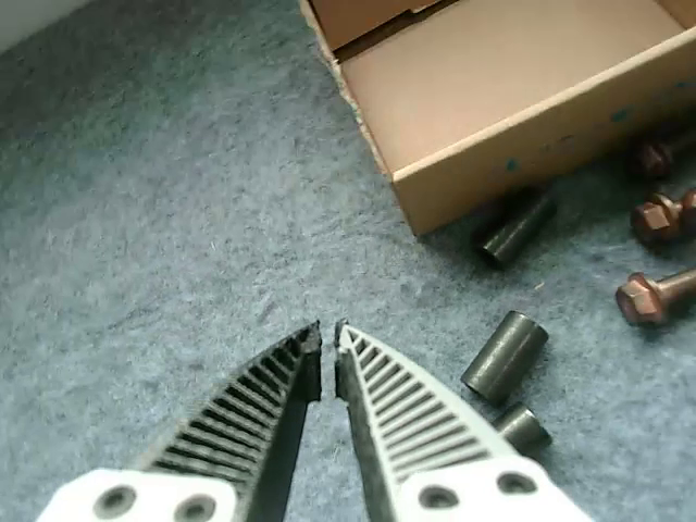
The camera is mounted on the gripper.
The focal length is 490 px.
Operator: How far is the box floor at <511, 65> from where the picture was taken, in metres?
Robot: 0.25 metres
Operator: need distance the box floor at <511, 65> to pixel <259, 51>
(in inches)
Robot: 6 inches
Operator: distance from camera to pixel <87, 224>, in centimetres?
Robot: 31 centimetres
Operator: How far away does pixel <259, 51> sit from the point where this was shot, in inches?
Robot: 12 inches
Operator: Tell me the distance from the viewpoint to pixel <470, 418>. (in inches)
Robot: 4 inches
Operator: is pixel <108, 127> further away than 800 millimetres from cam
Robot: no
